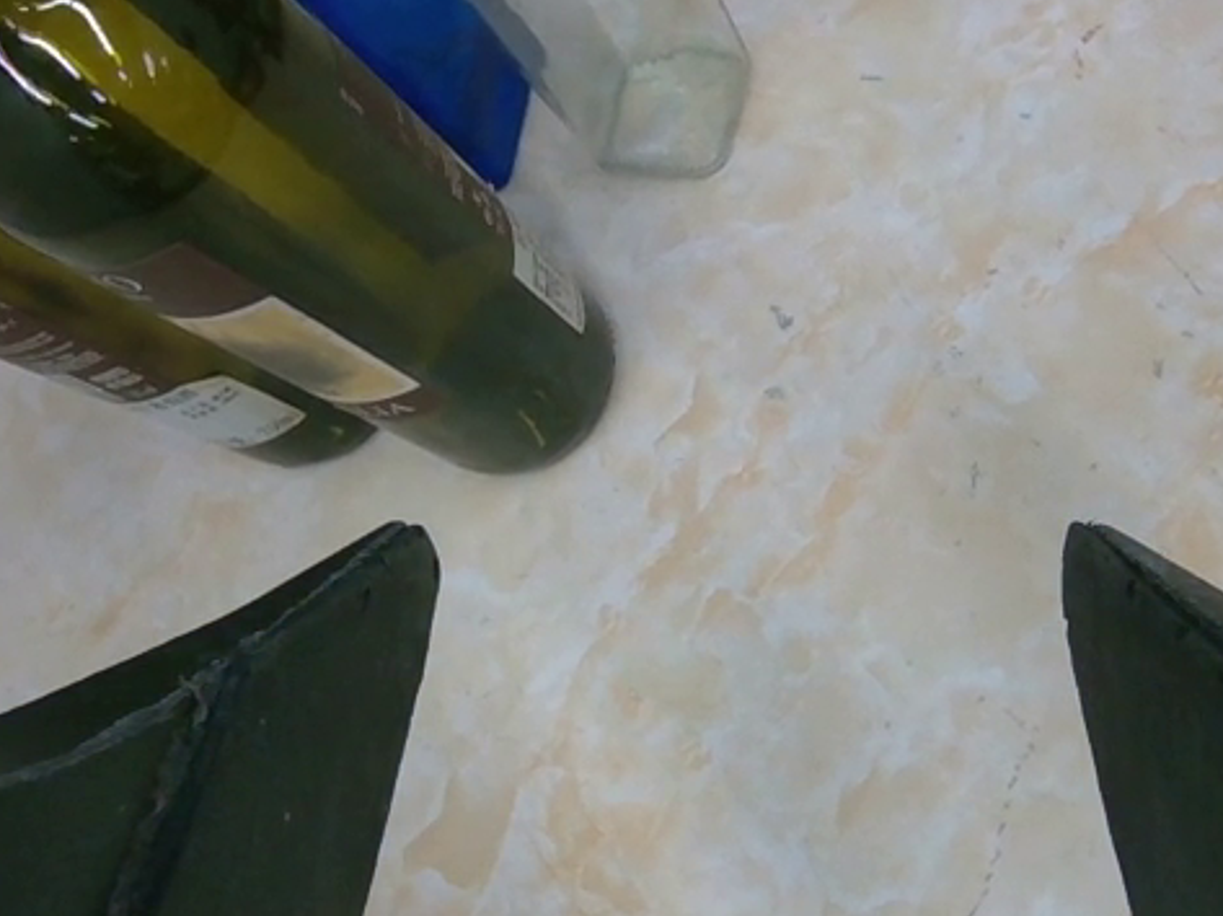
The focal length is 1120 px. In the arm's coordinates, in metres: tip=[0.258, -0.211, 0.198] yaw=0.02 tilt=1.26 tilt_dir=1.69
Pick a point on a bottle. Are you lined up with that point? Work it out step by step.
Bottle: at (159, 122)
Where the gripper would land if lowered straight down: (952, 710)
Offset right in the picture ≈ -0.110 m
Offset up in the picture ≈ 0.087 m
Picture right, in the arm's axes = (cos(yaw), sin(yaw)) = (cos(0.02), sin(0.02)) = (1.000, 0.020)
Picture up, in the arm's axes = (-sin(yaw), cos(yaw)) = (-0.020, 1.000)
Move = offset right × picture right + offset up × picture up = -0.110 × (1.000, 0.020) + 0.087 × (-0.020, 1.000) = (-0.112, 0.085) m
New position = tip + move = (0.258, -0.211) + (-0.112, 0.085) = (0.146, -0.126) m
Length of the move = √((-0.112)² + 0.085²) = 0.141 m
Lined up (within 0.02 m)? 0.141 ≥ 0.02, so no
